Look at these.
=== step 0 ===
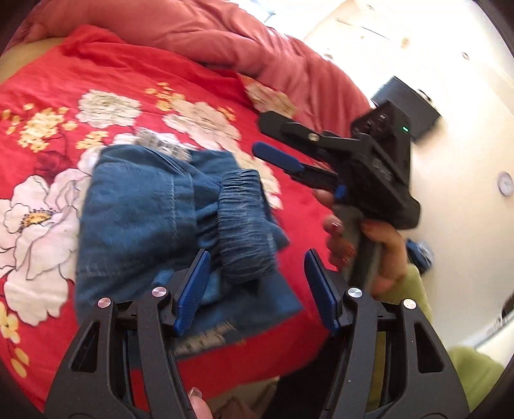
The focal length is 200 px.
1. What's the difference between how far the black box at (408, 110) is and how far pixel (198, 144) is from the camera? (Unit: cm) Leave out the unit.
117.3
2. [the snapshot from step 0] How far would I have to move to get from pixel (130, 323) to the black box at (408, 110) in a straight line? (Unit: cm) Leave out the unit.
244.3
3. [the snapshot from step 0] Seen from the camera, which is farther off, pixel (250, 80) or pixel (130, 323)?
pixel (250, 80)
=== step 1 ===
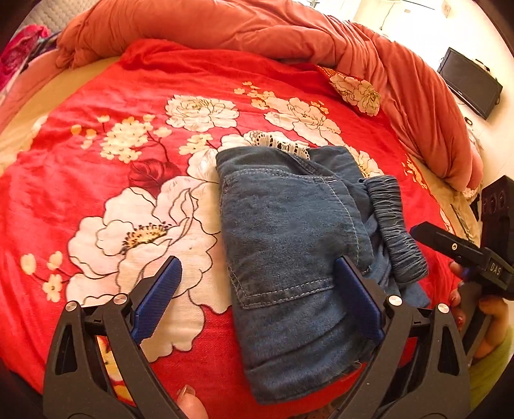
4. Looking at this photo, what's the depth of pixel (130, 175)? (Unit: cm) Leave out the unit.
16.0
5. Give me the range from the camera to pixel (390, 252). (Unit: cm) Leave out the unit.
11.9
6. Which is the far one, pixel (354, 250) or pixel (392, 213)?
pixel (392, 213)
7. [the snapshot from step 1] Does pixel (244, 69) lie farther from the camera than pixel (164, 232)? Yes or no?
yes
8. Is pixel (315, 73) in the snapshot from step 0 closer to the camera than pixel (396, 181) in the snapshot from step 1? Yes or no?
no
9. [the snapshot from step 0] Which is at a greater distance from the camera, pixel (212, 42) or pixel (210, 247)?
pixel (212, 42)
